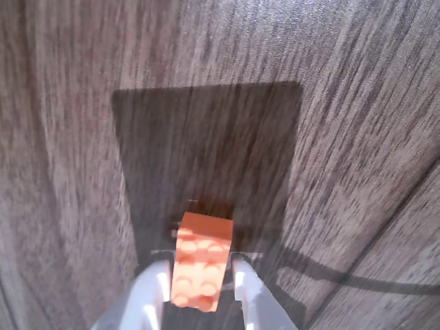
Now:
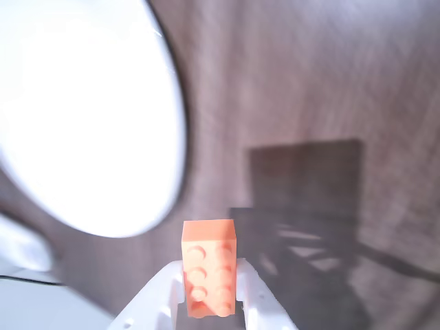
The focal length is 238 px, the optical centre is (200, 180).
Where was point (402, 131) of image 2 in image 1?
[303, 64]
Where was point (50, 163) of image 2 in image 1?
out of view
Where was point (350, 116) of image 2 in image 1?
[231, 35]
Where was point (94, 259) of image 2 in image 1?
out of view
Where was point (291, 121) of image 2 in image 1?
[143, 41]
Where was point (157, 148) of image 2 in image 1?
out of view
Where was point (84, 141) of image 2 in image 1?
out of view
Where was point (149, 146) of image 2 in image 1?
out of view
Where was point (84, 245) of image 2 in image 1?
out of view
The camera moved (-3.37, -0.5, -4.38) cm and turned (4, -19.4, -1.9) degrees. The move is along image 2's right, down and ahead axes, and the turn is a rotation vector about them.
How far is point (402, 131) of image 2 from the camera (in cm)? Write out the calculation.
Same point in image 1: (303, 64)
Lens distortion: small
Without the rotation = (303, 64) rotated by (-4, 19.4, 1.9) degrees = (419, 64)
Shift in y = 64 - 131 = -67 px
Pixels from centre = 64 - 180 = -116 px
Depth = (focal length · move down - pixels from centre · move ahead) / shift = (238 · (-0.5) - (-116) · (-4.38)) / (-67) = (-119 - 508.08) / (-67) = -627.08 / (-67) = 9.4 cm
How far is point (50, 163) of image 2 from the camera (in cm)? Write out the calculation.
Same point in image 1: out of view, so can't triangulate
Depth ≈ 18.6 cm
